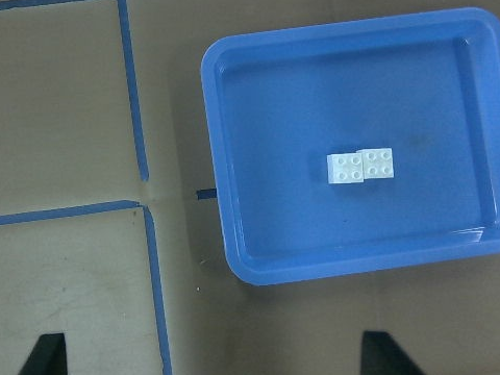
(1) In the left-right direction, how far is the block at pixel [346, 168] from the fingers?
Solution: right: 0.167 meters
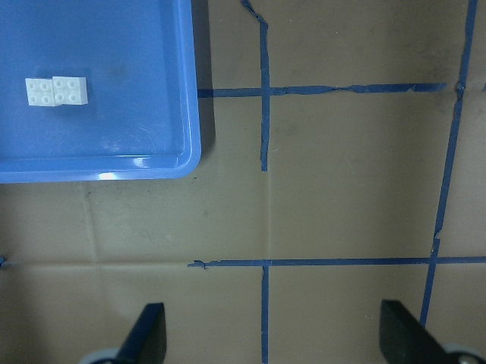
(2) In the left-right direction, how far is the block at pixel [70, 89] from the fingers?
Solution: left: 0.221 meters
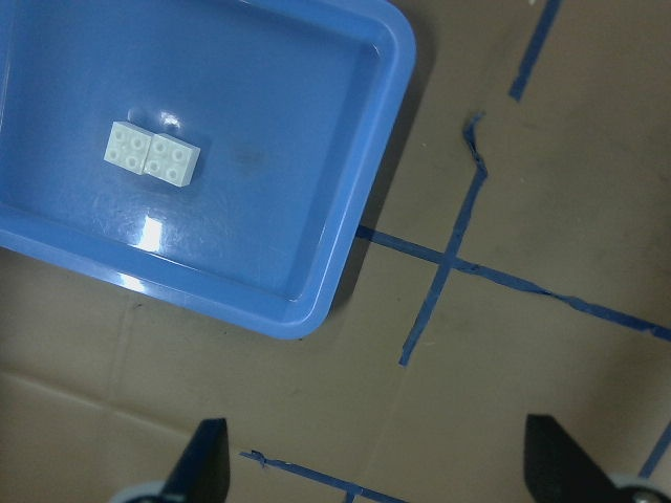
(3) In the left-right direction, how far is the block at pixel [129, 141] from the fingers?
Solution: left: 0.175 meters
